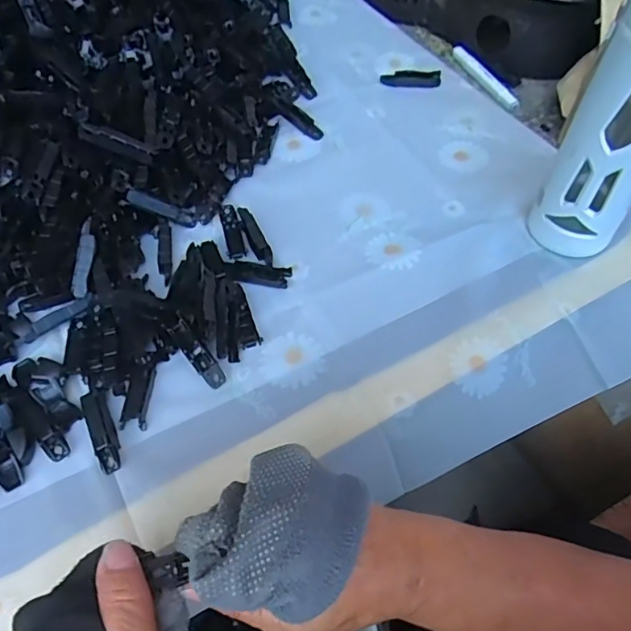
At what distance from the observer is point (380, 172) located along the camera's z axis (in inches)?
21.41

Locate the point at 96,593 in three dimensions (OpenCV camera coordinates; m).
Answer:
(-0.098, 0.124, 0.225)

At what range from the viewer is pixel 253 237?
0.471 meters

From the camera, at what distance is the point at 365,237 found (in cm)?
48.5

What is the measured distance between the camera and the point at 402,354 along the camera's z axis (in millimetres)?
406

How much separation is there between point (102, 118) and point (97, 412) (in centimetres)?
28.0

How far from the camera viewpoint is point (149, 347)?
408mm

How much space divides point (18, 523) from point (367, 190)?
0.400 metres

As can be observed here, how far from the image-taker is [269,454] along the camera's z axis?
279mm

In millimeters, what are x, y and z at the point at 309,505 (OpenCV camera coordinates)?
(-3, 92, 249)

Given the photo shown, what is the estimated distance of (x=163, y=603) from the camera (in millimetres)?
244

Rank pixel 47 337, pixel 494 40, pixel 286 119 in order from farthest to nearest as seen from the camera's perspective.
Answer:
1. pixel 494 40
2. pixel 286 119
3. pixel 47 337

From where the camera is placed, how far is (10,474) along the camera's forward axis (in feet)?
1.154

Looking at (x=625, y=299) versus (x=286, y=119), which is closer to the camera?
(x=625, y=299)

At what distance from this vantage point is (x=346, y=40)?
68.1 centimetres

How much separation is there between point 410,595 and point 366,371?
6.96 inches

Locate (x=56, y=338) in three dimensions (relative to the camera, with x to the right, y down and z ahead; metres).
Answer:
(-0.204, 0.019, 0.423)

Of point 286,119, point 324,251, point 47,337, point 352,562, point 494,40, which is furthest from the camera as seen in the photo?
point 494,40

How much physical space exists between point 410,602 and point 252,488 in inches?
3.86

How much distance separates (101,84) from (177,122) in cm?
8.3

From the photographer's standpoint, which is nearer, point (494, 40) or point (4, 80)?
point (4, 80)

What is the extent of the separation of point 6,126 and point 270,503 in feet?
1.457

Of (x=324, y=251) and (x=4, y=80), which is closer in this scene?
(x=324, y=251)
